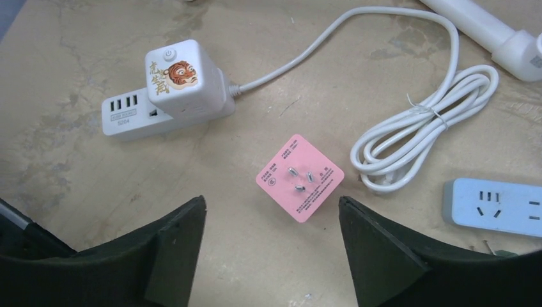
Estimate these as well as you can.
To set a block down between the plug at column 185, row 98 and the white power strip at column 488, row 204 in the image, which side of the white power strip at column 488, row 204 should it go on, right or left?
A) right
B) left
B
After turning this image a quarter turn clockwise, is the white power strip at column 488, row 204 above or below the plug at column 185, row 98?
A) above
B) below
B
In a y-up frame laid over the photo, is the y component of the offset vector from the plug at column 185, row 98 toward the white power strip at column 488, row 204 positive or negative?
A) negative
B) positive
A
